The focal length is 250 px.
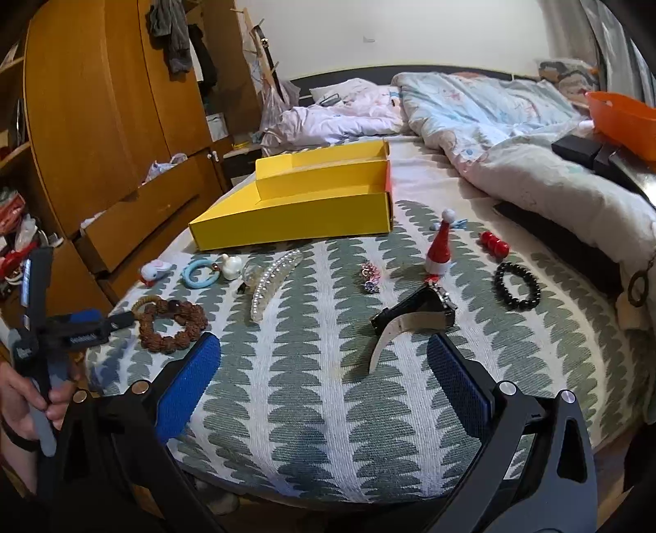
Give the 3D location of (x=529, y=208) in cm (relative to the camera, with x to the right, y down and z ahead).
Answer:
(30.9, -8.2, 28.3)

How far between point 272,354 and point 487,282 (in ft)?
0.751

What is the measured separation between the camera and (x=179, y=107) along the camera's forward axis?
4.038 feet

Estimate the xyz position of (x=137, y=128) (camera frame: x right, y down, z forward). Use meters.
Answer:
(-1.025, -0.739, 0.968)

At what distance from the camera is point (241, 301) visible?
0.996 feet

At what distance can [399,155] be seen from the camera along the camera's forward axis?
2.315 ft

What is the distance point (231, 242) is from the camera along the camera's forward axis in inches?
15.33

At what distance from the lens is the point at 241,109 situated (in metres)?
1.723

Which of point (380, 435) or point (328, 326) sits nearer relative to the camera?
point (380, 435)

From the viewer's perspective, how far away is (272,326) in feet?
0.838

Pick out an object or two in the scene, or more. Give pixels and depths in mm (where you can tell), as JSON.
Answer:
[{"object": "dark brown bead bracelet", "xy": [172, 324]}, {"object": "pearl hair clip", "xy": [273, 281], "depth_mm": 294}, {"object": "black bead bracelet", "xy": [517, 285]}, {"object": "yellow divided box", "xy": [295, 213], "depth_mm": 336}, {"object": "red cone hat", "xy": [439, 248], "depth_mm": 238}, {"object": "orange tub", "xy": [623, 119]}]

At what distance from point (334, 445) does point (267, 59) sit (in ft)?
5.972

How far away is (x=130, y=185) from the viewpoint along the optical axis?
2.603 ft

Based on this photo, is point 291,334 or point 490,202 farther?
point 490,202

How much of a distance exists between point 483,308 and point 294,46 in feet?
6.933

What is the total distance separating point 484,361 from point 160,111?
1766mm

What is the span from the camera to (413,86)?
3.290ft

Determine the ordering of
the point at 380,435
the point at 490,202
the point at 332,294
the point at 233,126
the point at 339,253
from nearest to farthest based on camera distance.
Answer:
the point at 380,435
the point at 332,294
the point at 339,253
the point at 490,202
the point at 233,126
